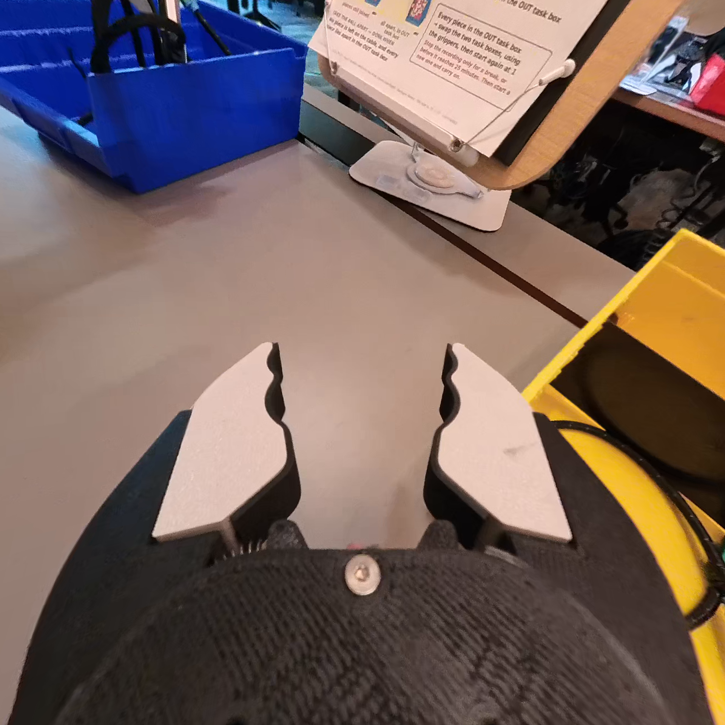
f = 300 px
Is it the case that the wooden stand located at x=431, y=184 lies farther from the camera than the surface at x=248, y=429?
yes
Is it the case that the yellow bin located at x=667, y=306 lies farther from the camera than the surface at x=235, y=471?
yes
Is it the case that the grey table located at x=274, y=255 lies farther from the camera than the surface at x=521, y=531?
yes
Is it the case that the surface at x=202, y=266 lies farther from the camera than the surface at x=279, y=113?
no
how much behind the surface at x=200, y=461 is the blue bin located at x=188, y=118
A rough figure will do. Answer in a sentence.
That's about 25 cm.
Work out how far the surface at x=133, y=196 is from the camera's viewpoint. A rough figure will do. Answer in a sentence.
The surface at x=133, y=196 sits about 33 cm away.
what's the real distance the blue bin located at x=188, y=118 to the grey table located at x=274, y=255
A rough figure will do. Tell me briefly.
Roughly 18 cm in a straight line.
Taking depth into account, what's the distance between the wooden stand located at x=431, y=184 and the yellow bin located at x=667, y=306? A rough figure will do. Tell me briefly.
31 cm
